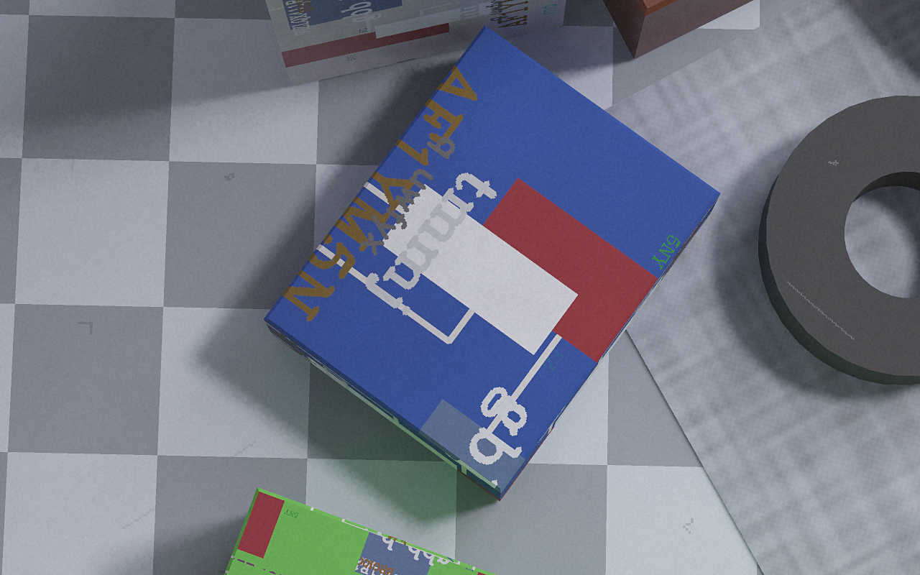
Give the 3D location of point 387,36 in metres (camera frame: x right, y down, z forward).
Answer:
(-0.018, -0.062, 0.650)

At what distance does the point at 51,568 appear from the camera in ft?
2.169

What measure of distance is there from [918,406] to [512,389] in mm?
108

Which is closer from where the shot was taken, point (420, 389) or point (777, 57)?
point (420, 389)

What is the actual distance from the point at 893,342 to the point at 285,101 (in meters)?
0.167

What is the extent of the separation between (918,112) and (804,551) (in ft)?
0.373

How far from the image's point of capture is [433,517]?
0.663 m

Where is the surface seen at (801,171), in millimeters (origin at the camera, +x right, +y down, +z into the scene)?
(85, -29, 655)

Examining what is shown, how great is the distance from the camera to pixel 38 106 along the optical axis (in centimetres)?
67.9

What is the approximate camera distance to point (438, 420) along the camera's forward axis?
0.636 metres

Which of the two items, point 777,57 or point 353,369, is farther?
point 777,57

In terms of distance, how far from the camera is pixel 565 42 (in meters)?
0.681

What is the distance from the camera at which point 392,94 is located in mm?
679

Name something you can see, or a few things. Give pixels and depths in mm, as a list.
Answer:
- box (491, 261): 642 mm

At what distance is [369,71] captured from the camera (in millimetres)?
680

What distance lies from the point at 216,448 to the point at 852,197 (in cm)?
17.2

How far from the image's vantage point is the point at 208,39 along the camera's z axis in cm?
68.2
